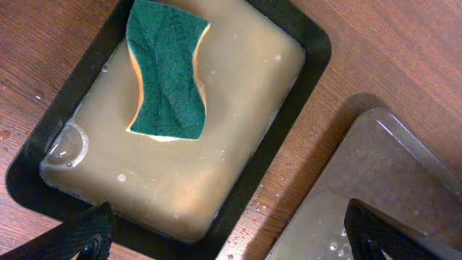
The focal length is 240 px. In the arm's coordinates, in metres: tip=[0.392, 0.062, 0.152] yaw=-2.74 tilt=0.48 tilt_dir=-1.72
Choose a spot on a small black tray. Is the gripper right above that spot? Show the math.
Small black tray: pixel (37, 197)
Where the gripper would land: (191, 154)
Offset right in the picture ≈ -0.130 m
Offset up in the picture ≈ -0.029 m
Picture right, in the arm's axes = (cos(yaw), sin(yaw)) = (cos(-2.74), sin(-2.74)) = (-0.920, -0.391)
Picture up, in the arm's axes = (-sin(yaw), cos(yaw)) = (0.391, -0.920)
Move = offset right × picture right + offset up × picture up = -0.130 × (-0.920, -0.391) + (-0.029) × (0.391, -0.920) = (0.108, 0.078) m
Goal = tip + move = (0.392, 0.062) + (0.108, 0.078) = (0.500, 0.140) m
Distance to move = √(0.108² + 0.078²) = 0.133 m
Lined up (within 0.02 m)? 0.133 ≥ 0.02, so no
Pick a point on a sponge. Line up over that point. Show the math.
Sponge: pixel (166, 29)
Where the gripper would land: (191, 154)
Offset right in the picture ≈ -0.025 m
Offset up in the picture ≈ 0.114 m
Picture right, in the arm's axes = (cos(yaw), sin(yaw)) = (cos(-2.74), sin(-2.74)) = (-0.920, -0.391)
Picture up, in the arm's axes = (-sin(yaw), cos(yaw)) = (0.391, -0.920)
Move = offset right × picture right + offset up × picture up = -0.025 × (-0.920, -0.391) + 0.114 × (0.391, -0.920) = (0.068, -0.095) m
Goal = tip + move = (0.392, 0.062) + (0.068, -0.095) = (0.460, -0.033) m
Distance to move = √(0.068² + (-0.095)²) = 0.117 m
Lined up to begin with (within 0.02 m)? 0.117 ≥ 0.02, so no
